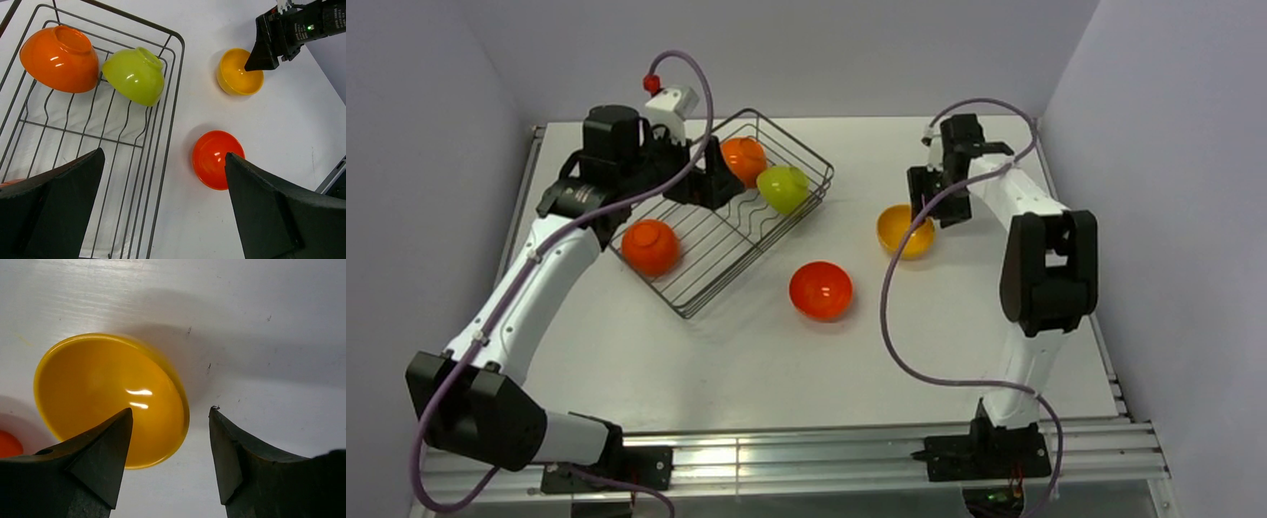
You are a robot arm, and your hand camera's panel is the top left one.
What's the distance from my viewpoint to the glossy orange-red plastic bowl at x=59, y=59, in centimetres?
29.6 centimetres

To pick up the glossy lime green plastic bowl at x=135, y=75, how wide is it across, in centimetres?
9.9 centimetres

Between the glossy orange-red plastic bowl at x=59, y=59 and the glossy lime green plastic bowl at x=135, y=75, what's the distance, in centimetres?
10.7 centimetres

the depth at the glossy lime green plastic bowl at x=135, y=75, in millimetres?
321 millimetres

